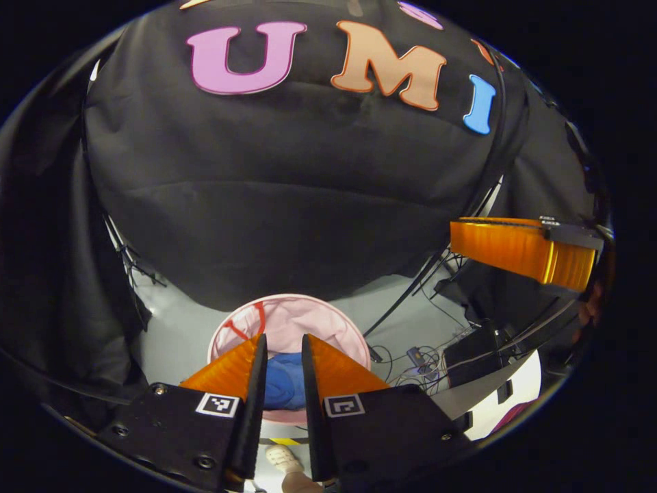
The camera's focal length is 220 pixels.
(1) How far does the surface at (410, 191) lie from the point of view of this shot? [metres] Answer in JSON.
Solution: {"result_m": 0.650}
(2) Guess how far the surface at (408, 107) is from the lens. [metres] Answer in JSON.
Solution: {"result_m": 0.461}
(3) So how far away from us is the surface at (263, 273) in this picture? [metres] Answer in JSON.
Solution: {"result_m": 0.808}
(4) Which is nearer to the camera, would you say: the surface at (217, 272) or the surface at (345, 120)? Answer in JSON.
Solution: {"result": "surface at (345, 120)"}
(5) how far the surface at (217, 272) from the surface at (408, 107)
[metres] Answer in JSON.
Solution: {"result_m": 0.917}
